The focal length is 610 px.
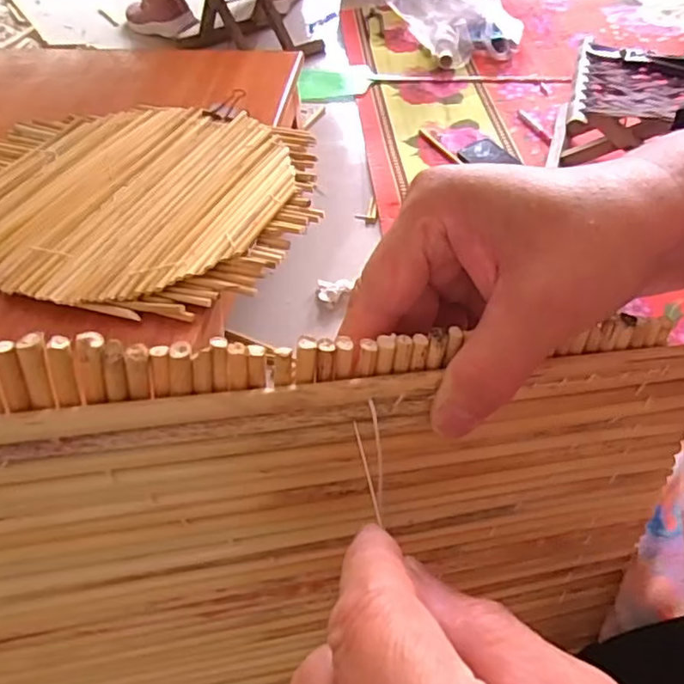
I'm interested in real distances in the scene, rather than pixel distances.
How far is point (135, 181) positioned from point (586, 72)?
0.749 metres

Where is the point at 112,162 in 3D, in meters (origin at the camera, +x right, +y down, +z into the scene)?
(-0.271, -0.218, 0.760)

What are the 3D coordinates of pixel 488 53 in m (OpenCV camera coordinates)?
(0.333, -0.657, 1.314)

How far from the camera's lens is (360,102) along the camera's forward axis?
4.139ft

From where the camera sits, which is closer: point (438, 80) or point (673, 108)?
point (673, 108)

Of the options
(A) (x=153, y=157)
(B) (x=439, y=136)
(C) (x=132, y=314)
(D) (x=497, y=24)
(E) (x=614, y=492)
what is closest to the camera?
(E) (x=614, y=492)

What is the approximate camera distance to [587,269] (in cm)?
17.5

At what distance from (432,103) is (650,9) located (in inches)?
27.18

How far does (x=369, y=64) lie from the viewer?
1.352 metres

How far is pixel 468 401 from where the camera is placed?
186mm

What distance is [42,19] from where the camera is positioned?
161.0 cm

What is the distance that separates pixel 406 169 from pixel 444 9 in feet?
1.494

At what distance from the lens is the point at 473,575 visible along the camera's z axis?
0.271 m

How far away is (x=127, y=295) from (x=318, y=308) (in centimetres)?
34.6

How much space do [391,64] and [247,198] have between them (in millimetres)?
807

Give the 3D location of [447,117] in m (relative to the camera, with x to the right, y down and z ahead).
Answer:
(0.216, -0.461, 1.204)

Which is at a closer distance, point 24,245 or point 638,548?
point 638,548

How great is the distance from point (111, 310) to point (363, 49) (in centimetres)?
104.1

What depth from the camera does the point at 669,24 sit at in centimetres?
137.0

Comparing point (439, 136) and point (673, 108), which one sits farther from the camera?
point (439, 136)

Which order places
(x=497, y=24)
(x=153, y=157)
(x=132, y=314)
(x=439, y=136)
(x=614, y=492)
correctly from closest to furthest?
(x=614, y=492), (x=132, y=314), (x=153, y=157), (x=439, y=136), (x=497, y=24)

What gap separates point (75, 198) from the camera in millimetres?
725

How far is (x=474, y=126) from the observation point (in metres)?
1.168
